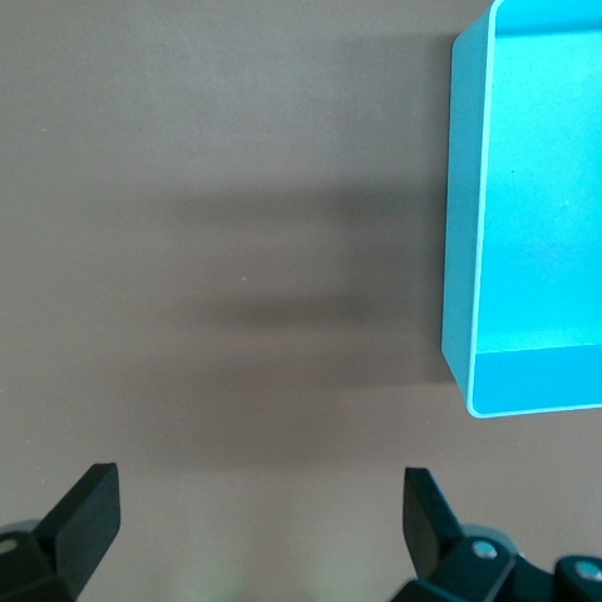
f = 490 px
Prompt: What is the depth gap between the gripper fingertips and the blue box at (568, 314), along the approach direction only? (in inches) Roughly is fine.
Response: 13 inches.

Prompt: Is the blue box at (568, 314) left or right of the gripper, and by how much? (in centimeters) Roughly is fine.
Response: 29 centimeters to the right.

